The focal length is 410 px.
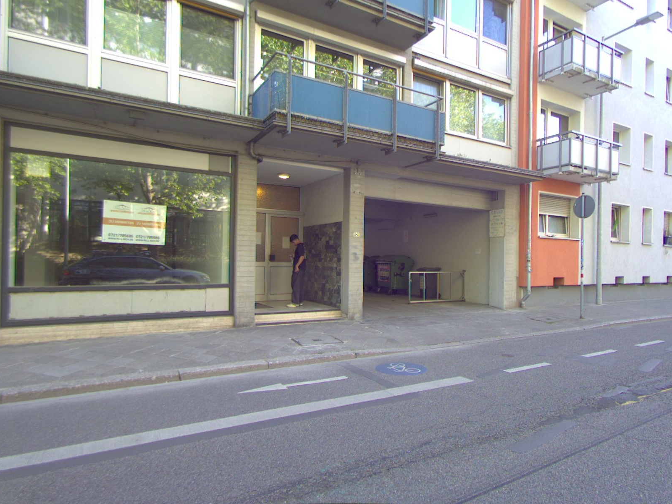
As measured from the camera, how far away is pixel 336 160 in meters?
9.29

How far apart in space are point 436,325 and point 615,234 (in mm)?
10669

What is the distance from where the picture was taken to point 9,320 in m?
6.62

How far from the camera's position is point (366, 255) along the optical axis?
1651 centimetres

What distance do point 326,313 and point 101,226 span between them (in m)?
4.80

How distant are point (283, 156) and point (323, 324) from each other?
11.4 ft

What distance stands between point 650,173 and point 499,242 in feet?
28.7

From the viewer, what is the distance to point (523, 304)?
12186 millimetres

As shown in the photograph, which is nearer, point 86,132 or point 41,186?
point 86,132

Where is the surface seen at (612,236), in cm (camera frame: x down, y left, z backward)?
(-56, -1033, -1515)

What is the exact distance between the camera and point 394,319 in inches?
367

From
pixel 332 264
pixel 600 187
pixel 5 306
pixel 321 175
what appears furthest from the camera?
pixel 600 187

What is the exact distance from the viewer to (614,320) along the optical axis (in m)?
10.4

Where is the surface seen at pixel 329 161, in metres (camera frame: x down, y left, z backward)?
(-1.94, 0.15, -9.24)

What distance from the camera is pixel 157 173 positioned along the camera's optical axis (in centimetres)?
842

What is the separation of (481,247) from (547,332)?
174 inches

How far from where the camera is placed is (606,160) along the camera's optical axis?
12.3 m

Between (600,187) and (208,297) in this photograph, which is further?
(600,187)

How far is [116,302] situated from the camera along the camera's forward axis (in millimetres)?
7323

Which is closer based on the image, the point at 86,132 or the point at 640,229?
the point at 86,132

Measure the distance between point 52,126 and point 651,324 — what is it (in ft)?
43.1

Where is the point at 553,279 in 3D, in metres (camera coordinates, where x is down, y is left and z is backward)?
(0.85, -7.09, -13.29)

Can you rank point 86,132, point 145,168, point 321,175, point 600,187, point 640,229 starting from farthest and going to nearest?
point 640,229, point 600,187, point 321,175, point 145,168, point 86,132
